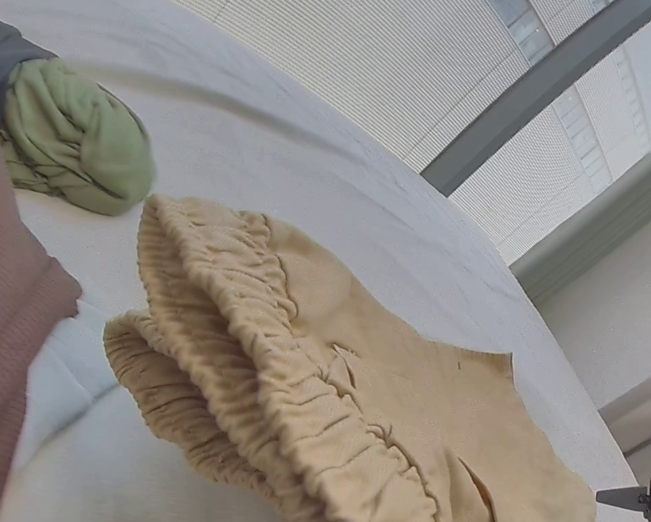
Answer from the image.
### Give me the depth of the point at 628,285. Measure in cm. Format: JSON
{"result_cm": 156.3}

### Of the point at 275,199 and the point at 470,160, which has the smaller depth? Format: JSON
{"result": "point at 275,199"}

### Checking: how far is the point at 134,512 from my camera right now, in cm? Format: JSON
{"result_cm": 10.5}

